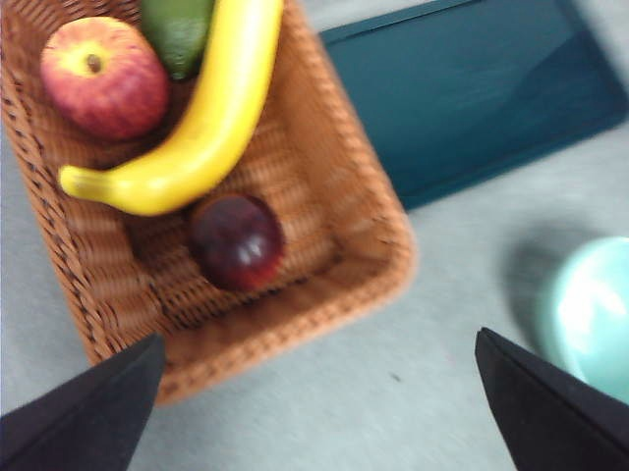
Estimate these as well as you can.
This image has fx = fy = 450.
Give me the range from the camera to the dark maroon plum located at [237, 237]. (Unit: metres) Around 0.250 metres.
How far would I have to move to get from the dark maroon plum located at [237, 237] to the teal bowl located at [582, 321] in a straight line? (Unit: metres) Around 0.273 metres.
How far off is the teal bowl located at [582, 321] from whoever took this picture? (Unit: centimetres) Around 34.5 centimetres.
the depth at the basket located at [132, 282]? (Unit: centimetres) Around 28.3 centimetres.
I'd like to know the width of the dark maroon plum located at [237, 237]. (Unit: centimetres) Around 5.5 centimetres.
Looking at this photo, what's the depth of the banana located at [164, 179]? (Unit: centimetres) Around 26.5 centimetres.
